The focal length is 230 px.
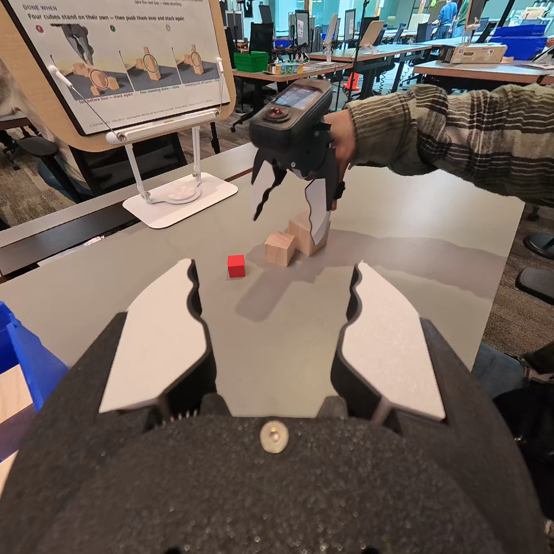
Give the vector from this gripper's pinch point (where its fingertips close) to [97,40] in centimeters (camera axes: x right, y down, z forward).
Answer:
(-24.4, -31.3, 17.3)

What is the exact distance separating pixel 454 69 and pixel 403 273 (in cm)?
165.6

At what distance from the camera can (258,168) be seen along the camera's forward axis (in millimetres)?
316

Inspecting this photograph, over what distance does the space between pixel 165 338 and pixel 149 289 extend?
0.031 m

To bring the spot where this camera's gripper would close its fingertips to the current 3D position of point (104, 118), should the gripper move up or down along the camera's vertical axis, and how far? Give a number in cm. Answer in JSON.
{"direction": "up", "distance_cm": 22.9}

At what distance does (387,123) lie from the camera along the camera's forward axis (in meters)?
0.267

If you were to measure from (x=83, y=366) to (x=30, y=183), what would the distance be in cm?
332.7

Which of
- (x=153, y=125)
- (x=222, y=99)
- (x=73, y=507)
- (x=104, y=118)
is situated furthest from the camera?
(x=222, y=99)

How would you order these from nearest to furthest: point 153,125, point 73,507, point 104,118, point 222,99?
point 73,507, point 104,118, point 153,125, point 222,99

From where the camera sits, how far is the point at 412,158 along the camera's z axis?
292 millimetres

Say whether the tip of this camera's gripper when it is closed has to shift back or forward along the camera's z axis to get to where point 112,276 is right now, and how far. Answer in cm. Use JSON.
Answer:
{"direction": "forward", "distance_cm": 23.0}

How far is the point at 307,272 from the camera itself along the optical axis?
0.376 metres

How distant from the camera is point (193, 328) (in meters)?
0.079

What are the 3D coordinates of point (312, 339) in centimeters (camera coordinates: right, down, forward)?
(4.5, 7.9, 29.6)

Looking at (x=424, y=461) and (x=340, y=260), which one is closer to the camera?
(x=424, y=461)

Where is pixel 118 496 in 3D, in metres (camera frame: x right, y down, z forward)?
(-0.028, 0.039, 0.041)

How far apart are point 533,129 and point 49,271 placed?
0.680 meters

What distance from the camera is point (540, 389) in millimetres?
323

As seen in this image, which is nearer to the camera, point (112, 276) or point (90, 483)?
point (90, 483)

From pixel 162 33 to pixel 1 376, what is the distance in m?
0.502

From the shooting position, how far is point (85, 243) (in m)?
0.432

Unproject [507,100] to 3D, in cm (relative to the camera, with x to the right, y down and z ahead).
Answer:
(25.2, -19.4, 25.5)

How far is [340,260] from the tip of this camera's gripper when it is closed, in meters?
0.274

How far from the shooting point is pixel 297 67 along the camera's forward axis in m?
2.118

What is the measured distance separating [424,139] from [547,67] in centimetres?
189.3

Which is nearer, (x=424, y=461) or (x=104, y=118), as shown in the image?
(x=424, y=461)

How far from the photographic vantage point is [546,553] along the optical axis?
3.9cm
